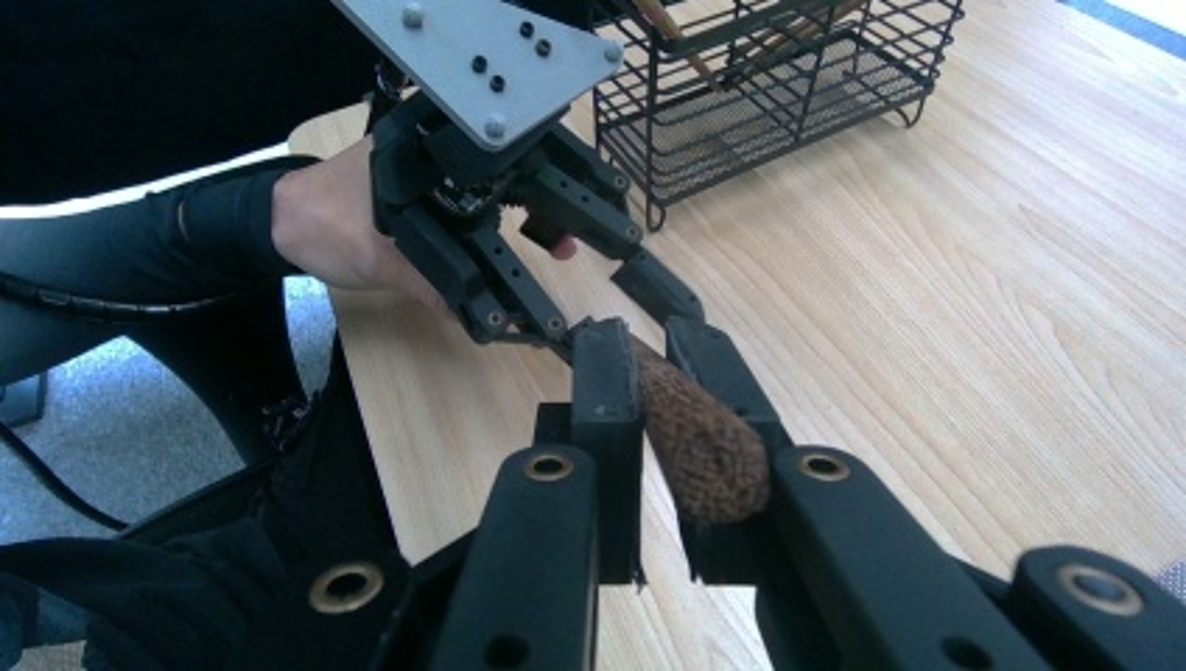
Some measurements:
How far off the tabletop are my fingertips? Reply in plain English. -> To bring its tips level with the tabletop, the hand must descend 16.6 cm.
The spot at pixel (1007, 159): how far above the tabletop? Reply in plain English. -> Relative to the tabletop, the height of the spot at pixel (1007, 159) is 0.0 cm.
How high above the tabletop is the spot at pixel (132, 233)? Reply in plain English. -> Measured up from the tabletop, the spot at pixel (132, 233) is at 7.9 cm.
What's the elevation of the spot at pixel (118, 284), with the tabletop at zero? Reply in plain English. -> Measured up from the tabletop, the spot at pixel (118, 284) is at 5.9 cm.
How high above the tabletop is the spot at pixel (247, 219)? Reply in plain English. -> The spot at pixel (247, 219) is 8.7 cm above the tabletop.
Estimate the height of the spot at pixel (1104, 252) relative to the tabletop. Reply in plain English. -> Relative to the tabletop, the height of the spot at pixel (1104, 252) is 0.0 cm.
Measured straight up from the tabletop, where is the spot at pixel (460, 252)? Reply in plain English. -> Measured up from the tabletop, the spot at pixel (460, 252) is at 10.7 cm.
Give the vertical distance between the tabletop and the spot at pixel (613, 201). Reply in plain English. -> The spot at pixel (613, 201) is 8.6 cm above the tabletop.
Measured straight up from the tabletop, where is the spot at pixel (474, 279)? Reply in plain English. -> The spot at pixel (474, 279) is 10.2 cm above the tabletop.
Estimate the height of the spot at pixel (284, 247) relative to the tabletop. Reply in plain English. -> Measured up from the tabletop, the spot at pixel (284, 247) is at 7.9 cm.
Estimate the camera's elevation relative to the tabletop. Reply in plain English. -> The lens's height over the tabletop is 26.1 cm.
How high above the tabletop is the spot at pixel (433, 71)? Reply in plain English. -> The spot at pixel (433, 71) is 16.8 cm above the tabletop.
